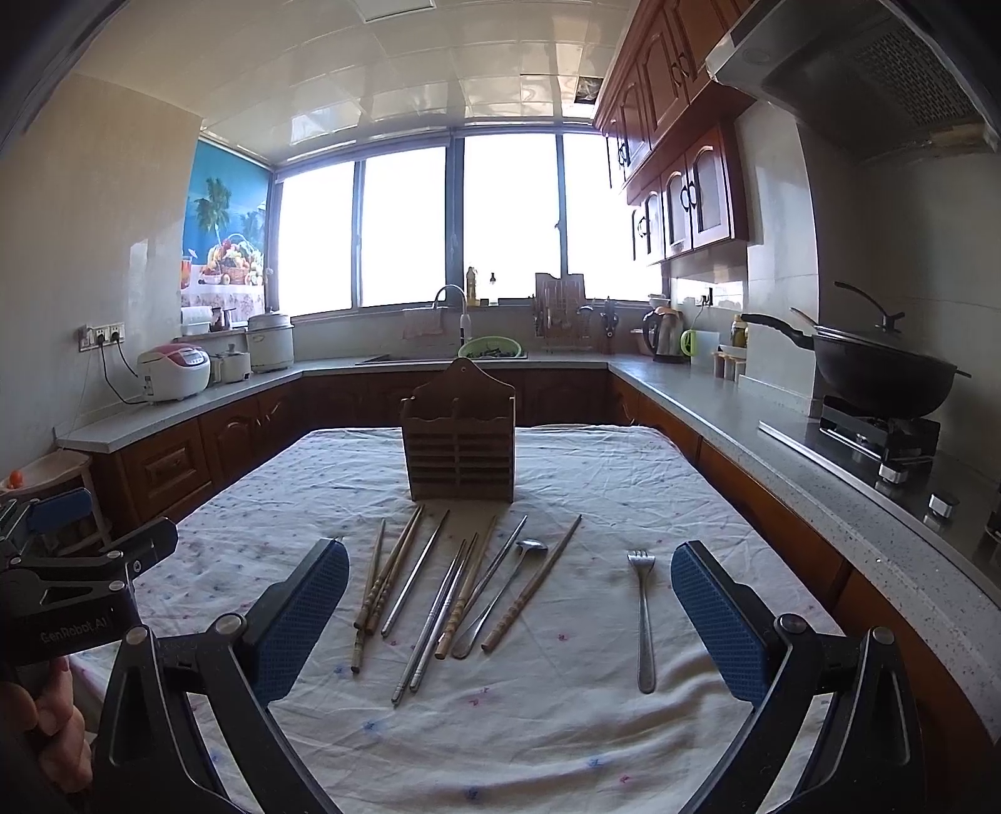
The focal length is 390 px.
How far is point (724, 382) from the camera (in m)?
1.10
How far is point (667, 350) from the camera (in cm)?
159.5
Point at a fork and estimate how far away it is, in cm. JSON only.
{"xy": [641, 561], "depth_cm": 35.2}
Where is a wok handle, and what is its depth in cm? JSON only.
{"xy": [801, 340], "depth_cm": 59.0}
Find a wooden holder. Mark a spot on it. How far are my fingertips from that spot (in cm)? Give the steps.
Where the fingertips would meet: at (511, 536), depth ≈ 12.9 cm
Wooden holder: at (457, 419), depth ≈ 48.3 cm
Forward = object depth − fingertip depth = 48.3 − 12.9 = 35.4 cm
Right of the fingertips ≈ -6.6 cm
Down from the fingertips ≈ -4.9 cm
Distance = √(forward² + right² + down²) = √(35.4² + (-6.6)² + (-4.9)²) = 36.3 cm
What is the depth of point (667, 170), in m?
1.26
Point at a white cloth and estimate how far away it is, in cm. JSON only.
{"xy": [547, 722], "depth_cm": 19.6}
